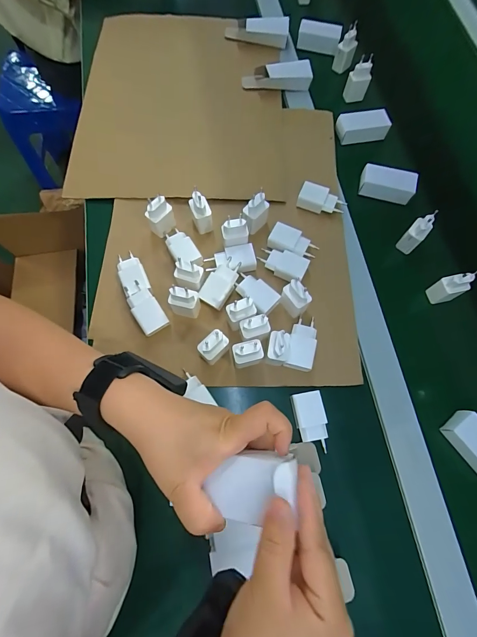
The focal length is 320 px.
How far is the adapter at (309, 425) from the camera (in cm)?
43.4
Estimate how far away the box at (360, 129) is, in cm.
61.9
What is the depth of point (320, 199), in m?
0.53
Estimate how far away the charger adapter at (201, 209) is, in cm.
51.2
